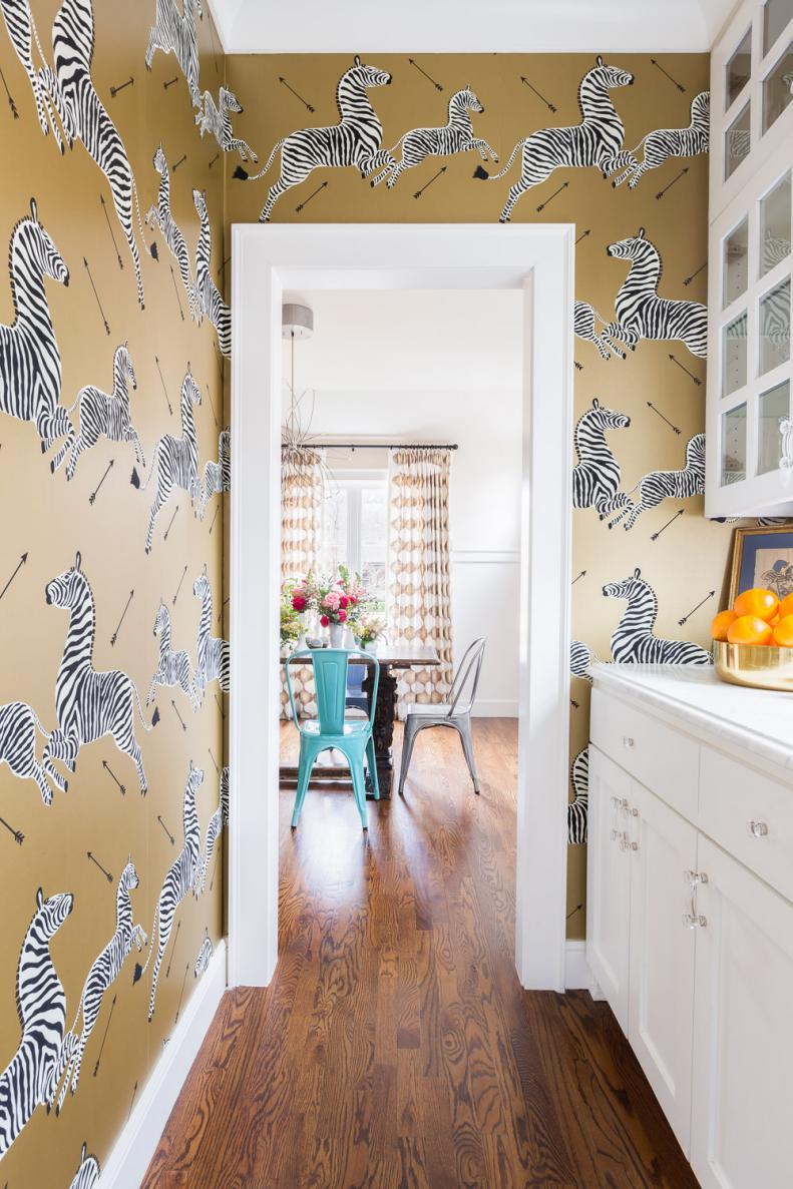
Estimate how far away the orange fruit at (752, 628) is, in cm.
166.7
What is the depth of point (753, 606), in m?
1.710
